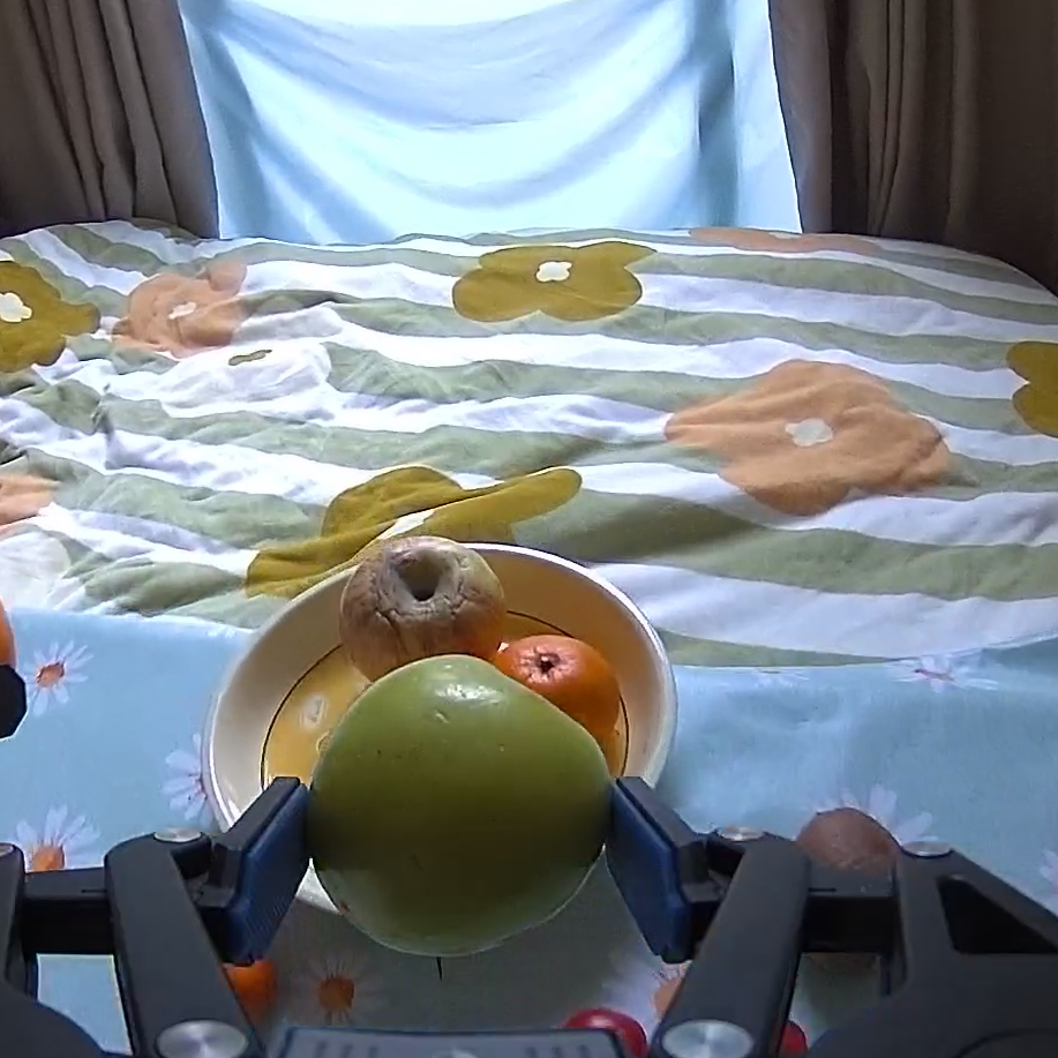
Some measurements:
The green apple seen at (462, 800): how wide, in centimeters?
4.5cm
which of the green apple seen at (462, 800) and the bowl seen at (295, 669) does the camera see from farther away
The bowl
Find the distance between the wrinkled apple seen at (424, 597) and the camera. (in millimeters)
368mm
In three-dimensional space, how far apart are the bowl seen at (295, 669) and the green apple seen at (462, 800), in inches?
11.6in
